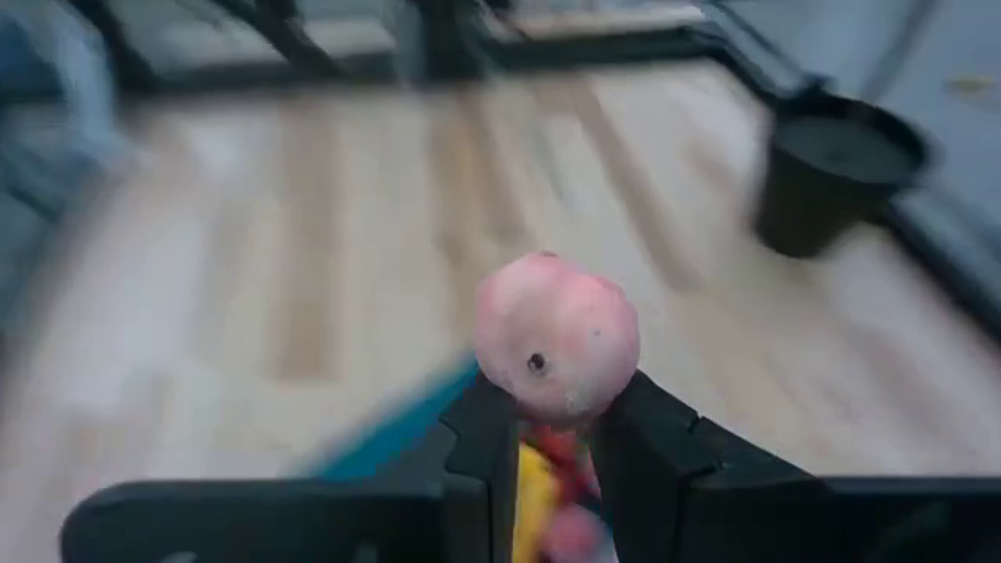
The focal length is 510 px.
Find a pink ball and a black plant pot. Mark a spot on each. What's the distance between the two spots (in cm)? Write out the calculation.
Pink ball: pixel (557, 327), depth ≈ 8.2 cm
Black plant pot: pixel (846, 150), depth ≈ 40.4 cm
Offset across the image ≈ 29.1 cm
Depth offset = 40.4 − 8.2 = 32.2 cm
Distance = √(offset across the image² + depth offset²) = √(29.1² + 32.2²) = 43.4 cm
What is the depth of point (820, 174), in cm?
37.3
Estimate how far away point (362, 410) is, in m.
0.376
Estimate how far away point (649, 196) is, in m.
0.519
